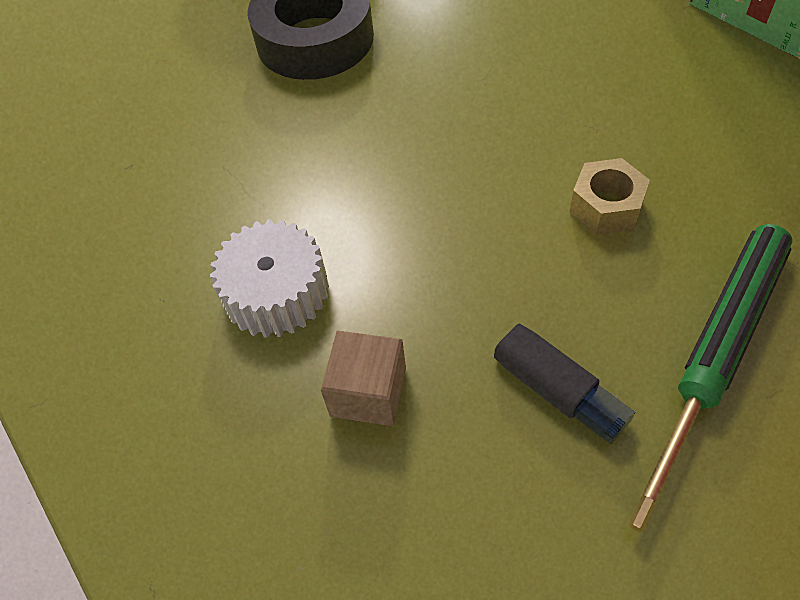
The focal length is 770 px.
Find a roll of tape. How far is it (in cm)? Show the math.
Position in the image: (311, 44)
Opposite edges: (254, 40), (372, 40)
Apparent span = 372 − 254 = 118 px
Real span ≈ 5.4 cm
Depth = focal length × real span ÷ apparent span = 770 × 5.4 ÷ 118 = 35.2 cm
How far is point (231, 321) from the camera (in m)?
0.288
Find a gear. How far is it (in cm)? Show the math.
Position in the image: (270, 278)
Opposite edges: (217, 294), (323, 262)
Apparent span = √((323 − 217)² + (294 − 262)²) = 111 px
Real span ≈ 3.9 cm
Depth = focal length × real span ÷ apparent span = 770 × 3.9 ÷ 111 = 27.1 cm
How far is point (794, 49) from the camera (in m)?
0.341
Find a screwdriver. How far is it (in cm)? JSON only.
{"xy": [721, 346], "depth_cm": 25.4}
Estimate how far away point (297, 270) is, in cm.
27.6
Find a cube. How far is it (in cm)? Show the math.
Position in the image: (364, 378)
Opposite edges: (357, 420), (370, 335)
Apparent span = √((370 − 357)² + (420 − 335)²) = 86 px
Real span ≈ 2.9 cm
Depth = focal length × real span ÷ apparent span = 770 × 2.9 ÷ 86 = 26.0 cm
